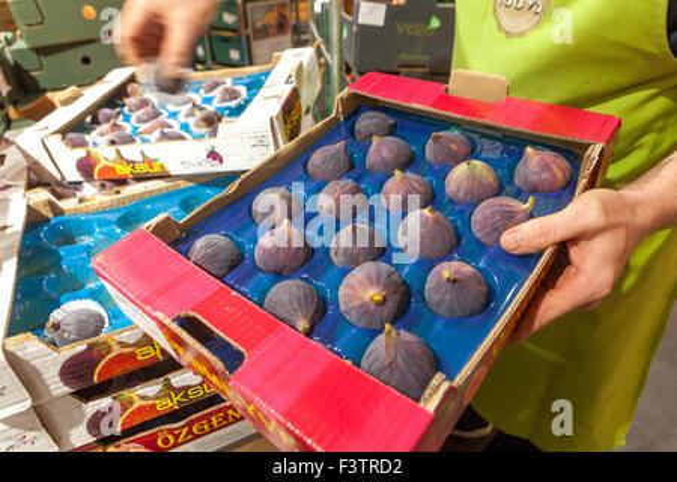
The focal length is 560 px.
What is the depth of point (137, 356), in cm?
55.9
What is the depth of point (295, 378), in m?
0.36
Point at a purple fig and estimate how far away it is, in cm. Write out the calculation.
Pixel: (400, 362)
Edge pixels: (370, 344), (429, 380)
Size in the image = sqrt((429 - 370)^2 + (380 - 344)^2) = 69 px
True size ≈ 4.8 cm
Distance = focal length * true size / size in the image = 560 * 4.8 / 69 = 39.0 cm
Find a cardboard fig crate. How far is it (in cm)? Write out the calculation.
Pixel: (297, 360)
Edge pixels: (202, 374), (608, 116)
Size in the image = sqrt((608 - 202)^2 + (374 - 116)^2) = 481 px
True size ≈ 34.6 cm
Distance = focal length * true size / size in the image = 560 * 34.6 / 481 = 40.3 cm
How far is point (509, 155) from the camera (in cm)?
57.5
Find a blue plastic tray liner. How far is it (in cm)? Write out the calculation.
Pixel: (415, 273)
Edge pixels: (181, 252), (572, 198)
Size in the image = sqrt((572 - 181)^2 + (252 - 198)^2) = 395 px
True size ≈ 33.9 cm
Distance = focal length * true size / size in the image = 560 * 33.9 / 395 = 48.1 cm
